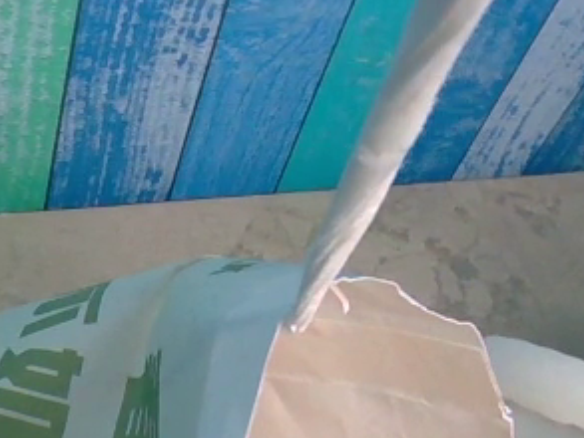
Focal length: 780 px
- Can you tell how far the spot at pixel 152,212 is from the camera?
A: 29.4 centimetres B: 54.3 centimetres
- B: 54.3 centimetres
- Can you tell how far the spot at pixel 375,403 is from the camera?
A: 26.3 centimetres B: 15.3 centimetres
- B: 15.3 centimetres
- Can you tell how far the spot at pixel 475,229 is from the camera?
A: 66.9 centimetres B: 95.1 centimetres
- A: 66.9 centimetres
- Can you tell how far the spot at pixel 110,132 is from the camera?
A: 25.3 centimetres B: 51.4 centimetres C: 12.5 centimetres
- B: 51.4 centimetres
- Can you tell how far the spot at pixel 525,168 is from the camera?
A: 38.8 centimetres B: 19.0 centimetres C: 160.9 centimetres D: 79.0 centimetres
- D: 79.0 centimetres
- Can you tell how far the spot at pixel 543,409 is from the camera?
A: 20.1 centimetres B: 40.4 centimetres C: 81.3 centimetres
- B: 40.4 centimetres
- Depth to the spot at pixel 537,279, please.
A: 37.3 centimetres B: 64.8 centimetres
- B: 64.8 centimetres
